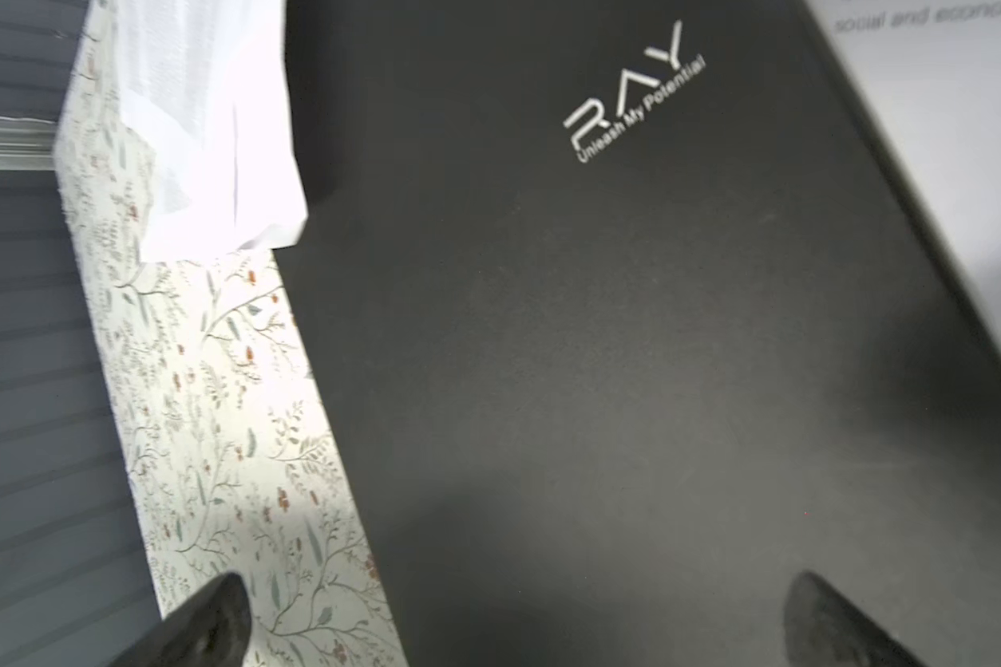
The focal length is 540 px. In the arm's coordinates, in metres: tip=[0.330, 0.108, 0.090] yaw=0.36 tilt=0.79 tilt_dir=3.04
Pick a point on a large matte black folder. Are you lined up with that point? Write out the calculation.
Large matte black folder: at (666, 384)
Where the gripper would land if lowered straight down: (702, 454)
Error right in the picture ≈ -0.012 m
Error up in the picture ≈ 0.017 m
Picture right, in the arm's axes = (cos(yaw), sin(yaw)) = (cos(0.36), sin(0.36)) = (0.936, 0.352)
Picture up, in the arm's axes = (-sin(yaw), cos(yaw)) = (-0.352, 0.936)
Move = error right × picture right + error up × picture up = -0.012 × (0.936, 0.352) + 0.017 × (-0.352, 0.936) = (-0.017, 0.012) m
Goal = tip + move = (0.330, 0.108) + (-0.017, 0.012) = (0.313, 0.120) m
Distance to move = √((-0.017)² + 0.012²) = 0.021 m
Lined up (within 0.02 m)? 0.021 ≥ 0.02, so no
